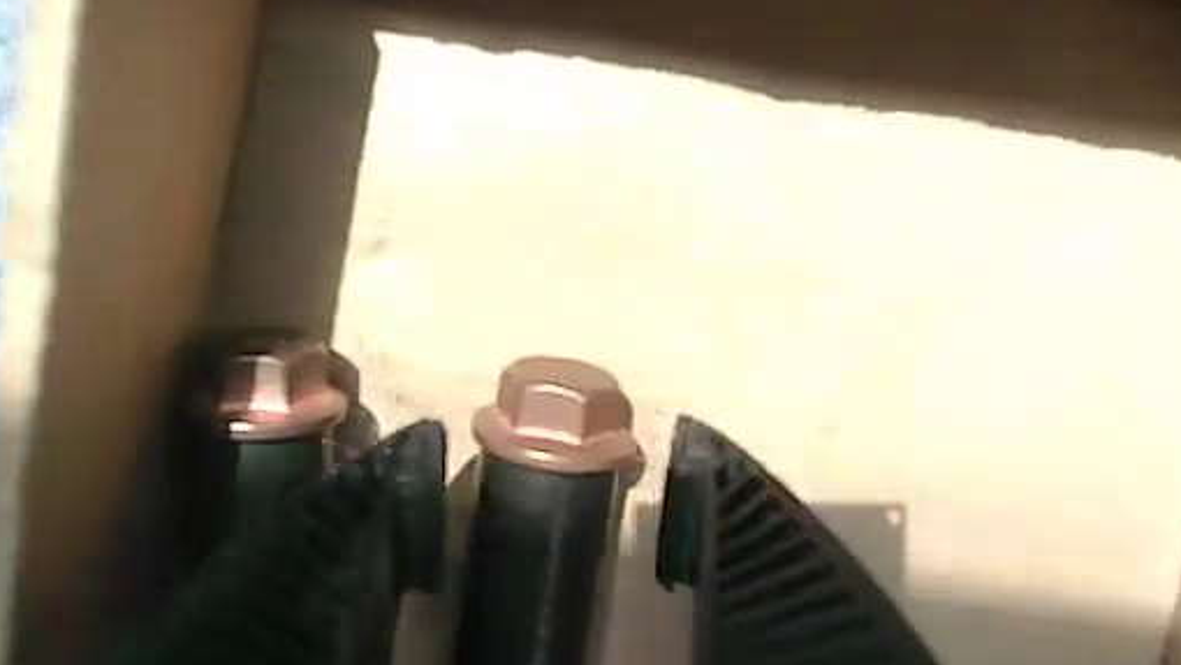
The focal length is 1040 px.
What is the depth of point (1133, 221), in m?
0.142
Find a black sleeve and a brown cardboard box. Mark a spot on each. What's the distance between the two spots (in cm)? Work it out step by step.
Black sleeve: at (540, 575), depth ≈ 11.7 cm
Brown cardboard box: at (137, 165), depth ≈ 10.3 cm
Difference across the image ≈ 6.0 cm
Depth difference = 11.7 - 10.3 = 1.4 cm
Straight-line distance = √(difference across the image² + depth difference²) = √(6.0² + 1.4²) = 6.2 cm
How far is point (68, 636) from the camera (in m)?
0.107
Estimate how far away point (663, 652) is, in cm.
14.9
